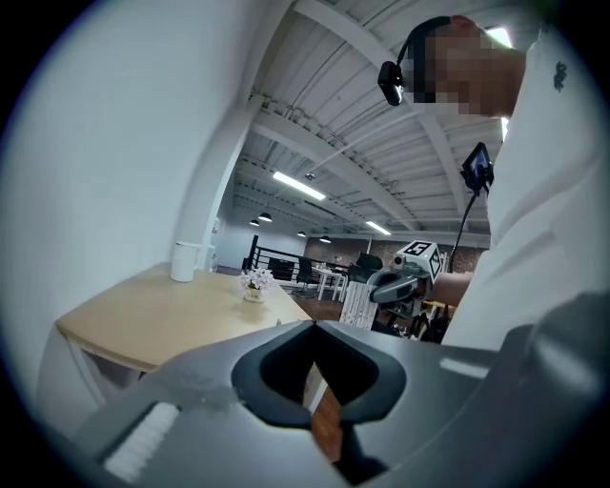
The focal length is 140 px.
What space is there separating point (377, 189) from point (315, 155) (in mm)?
1582

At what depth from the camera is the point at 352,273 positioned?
1497 mm

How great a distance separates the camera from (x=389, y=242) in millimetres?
4524

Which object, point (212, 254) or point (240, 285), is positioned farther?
point (212, 254)

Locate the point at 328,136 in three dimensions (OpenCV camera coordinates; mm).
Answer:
(315, -1787, 1991)

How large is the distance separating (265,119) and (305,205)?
2.937 m

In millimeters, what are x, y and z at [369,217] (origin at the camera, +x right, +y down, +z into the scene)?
(1985, -960, 4484)

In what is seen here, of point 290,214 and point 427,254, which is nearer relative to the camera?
point 427,254

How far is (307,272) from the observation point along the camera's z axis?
131.75 inches

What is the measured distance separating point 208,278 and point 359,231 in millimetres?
4673

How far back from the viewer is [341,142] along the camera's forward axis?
2.040 meters

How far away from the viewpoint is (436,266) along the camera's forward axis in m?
0.254

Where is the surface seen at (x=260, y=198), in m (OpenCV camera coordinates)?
(-1.613, -1.618, 4.559)

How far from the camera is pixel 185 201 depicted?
1084 millimetres

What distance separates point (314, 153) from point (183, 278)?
2.263 meters

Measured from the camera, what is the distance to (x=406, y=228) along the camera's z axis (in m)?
4.181

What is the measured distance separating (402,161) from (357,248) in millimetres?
3147

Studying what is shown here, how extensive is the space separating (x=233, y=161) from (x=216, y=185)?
564 mm

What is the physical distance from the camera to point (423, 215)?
11.224 feet

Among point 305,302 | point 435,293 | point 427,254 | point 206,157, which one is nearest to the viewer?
point 427,254

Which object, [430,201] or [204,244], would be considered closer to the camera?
[204,244]

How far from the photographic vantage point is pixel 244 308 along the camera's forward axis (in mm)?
666

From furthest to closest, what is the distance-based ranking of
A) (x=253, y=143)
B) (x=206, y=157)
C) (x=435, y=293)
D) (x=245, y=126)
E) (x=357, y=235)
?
1. (x=357, y=235)
2. (x=253, y=143)
3. (x=245, y=126)
4. (x=206, y=157)
5. (x=435, y=293)
